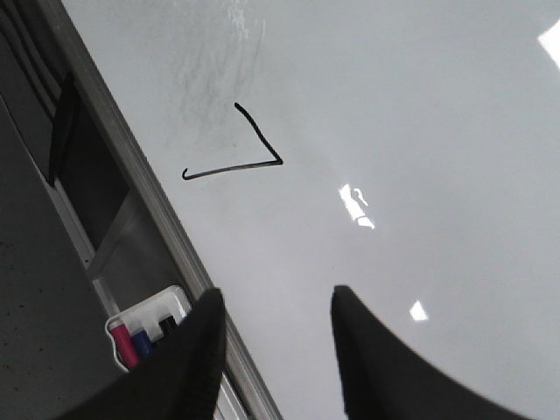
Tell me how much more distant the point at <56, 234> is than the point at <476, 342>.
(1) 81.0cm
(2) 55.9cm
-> 1
